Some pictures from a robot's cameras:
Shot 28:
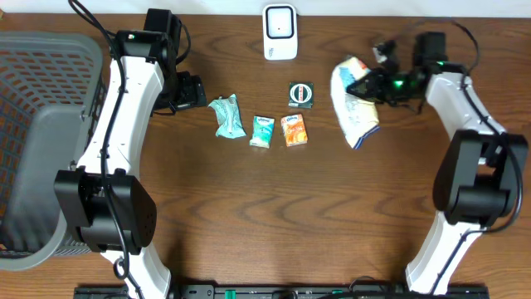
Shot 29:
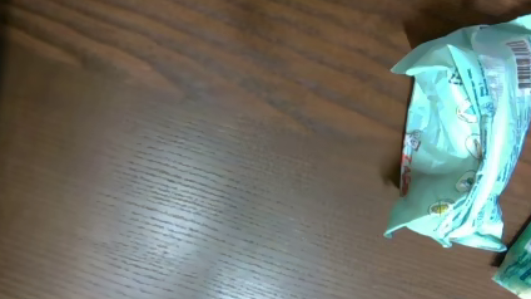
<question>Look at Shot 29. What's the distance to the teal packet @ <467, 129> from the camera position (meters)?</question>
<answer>0.200 metres.</answer>
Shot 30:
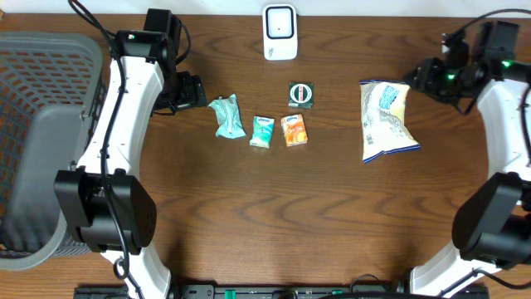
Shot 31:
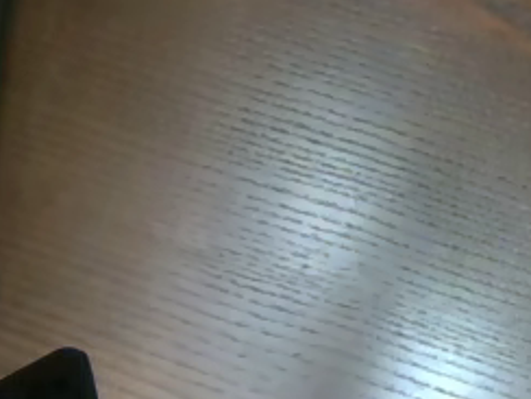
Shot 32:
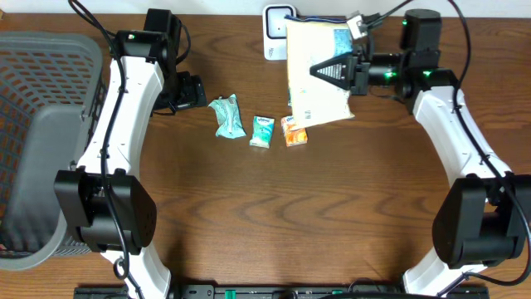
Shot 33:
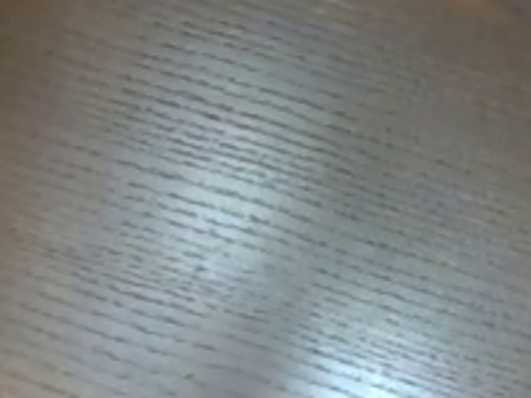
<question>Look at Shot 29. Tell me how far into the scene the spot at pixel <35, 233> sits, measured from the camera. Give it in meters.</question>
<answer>0.254 metres.</answer>
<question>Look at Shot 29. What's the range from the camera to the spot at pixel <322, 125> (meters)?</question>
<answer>0.238 metres.</answer>
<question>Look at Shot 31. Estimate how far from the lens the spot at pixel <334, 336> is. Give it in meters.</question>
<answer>0.280 metres.</answer>
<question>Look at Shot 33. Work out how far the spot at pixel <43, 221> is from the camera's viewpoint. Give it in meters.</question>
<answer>0.274 metres.</answer>
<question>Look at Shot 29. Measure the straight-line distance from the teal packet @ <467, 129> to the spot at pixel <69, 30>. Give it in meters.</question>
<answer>0.216 metres.</answer>
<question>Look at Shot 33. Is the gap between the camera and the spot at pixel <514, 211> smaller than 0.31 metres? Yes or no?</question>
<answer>Yes.</answer>
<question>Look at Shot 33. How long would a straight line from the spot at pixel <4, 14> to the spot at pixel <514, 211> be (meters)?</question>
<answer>0.157 metres.</answer>
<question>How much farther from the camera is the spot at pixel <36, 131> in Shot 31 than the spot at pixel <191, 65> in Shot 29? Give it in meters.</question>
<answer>0.051 metres.</answer>
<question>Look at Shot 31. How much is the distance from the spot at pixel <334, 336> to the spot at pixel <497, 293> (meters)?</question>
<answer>0.066 metres.</answer>
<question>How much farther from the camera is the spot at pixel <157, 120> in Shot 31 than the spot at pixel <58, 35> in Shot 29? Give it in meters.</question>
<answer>0.040 metres.</answer>
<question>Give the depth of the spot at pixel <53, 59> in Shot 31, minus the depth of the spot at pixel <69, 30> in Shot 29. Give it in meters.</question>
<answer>0.042 metres.</answer>
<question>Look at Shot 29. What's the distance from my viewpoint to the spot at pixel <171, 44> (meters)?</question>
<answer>0.228 metres.</answer>
